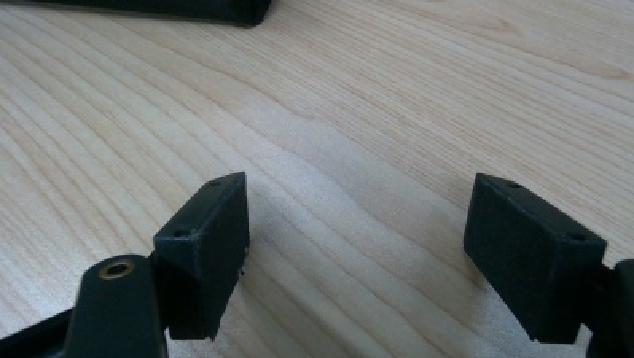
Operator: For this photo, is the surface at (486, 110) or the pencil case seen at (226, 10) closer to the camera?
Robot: The surface at (486, 110)
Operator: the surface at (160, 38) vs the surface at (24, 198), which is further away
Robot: The surface at (160, 38)
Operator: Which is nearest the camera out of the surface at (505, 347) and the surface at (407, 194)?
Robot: The surface at (505, 347)
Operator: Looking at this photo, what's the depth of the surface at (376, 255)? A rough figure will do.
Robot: 10 cm
